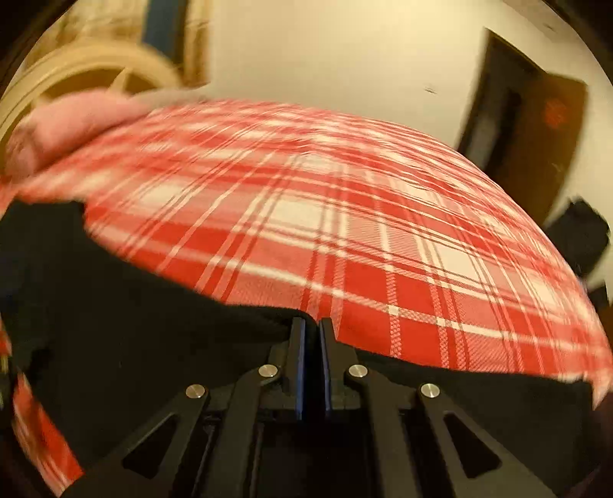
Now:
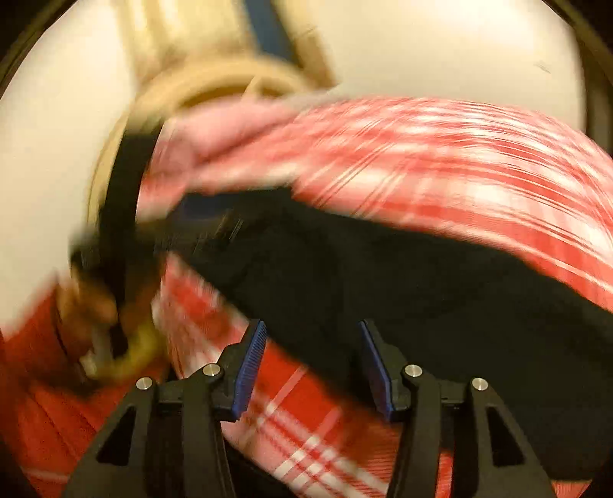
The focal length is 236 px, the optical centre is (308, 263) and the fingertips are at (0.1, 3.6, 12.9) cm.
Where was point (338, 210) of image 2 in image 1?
[111, 237]
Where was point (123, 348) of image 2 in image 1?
out of view
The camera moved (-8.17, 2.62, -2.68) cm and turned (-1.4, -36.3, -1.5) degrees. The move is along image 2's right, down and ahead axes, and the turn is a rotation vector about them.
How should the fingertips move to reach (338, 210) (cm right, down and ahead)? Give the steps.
Same point in image 1: (111, 237)
Lens distortion: too large to triangulate
Depth ≈ 26.0 cm
Right of the camera ≈ 3.4 cm
Down from the camera ≈ -6.0 cm
From the fingertips = (right, down, depth) − fingertips = (3.4, -6.0, 26.0) − (0.1, 3.6, 12.9) = (3.3, -9.6, 13.1) cm
Is that point where the fingertips would close? no
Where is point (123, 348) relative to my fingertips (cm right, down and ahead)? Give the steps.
Same point in image 1: out of view, so can't triangulate
Depth ≈ 15.5 cm
Right of the camera ≈ -16.8 cm
Down from the camera ≈ 7.7 cm
From the fingertips = (right, down, depth) − fingertips = (-16.8, 7.7, 15.5) − (0.1, 3.6, 12.9) = (-16.9, 4.1, 2.6) cm
Is that point where the fingertips would close? no
